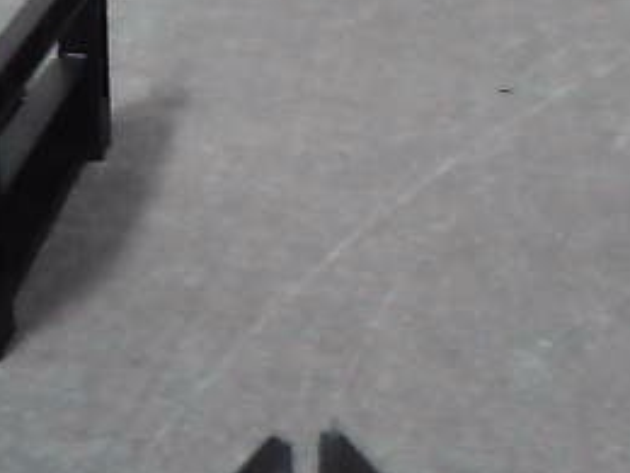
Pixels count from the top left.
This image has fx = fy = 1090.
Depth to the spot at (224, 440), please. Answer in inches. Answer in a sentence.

From the viewpoint of this photo, the spot at (224, 440) is 11.0 in away.

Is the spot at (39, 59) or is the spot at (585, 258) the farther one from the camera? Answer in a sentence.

In terms of distance to the camera, between the spot at (39, 59) and the spot at (585, 258) the larger belongs to the spot at (585, 258).

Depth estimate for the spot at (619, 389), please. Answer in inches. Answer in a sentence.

The estimated depth of the spot at (619, 389) from the camera is 12.1 in.

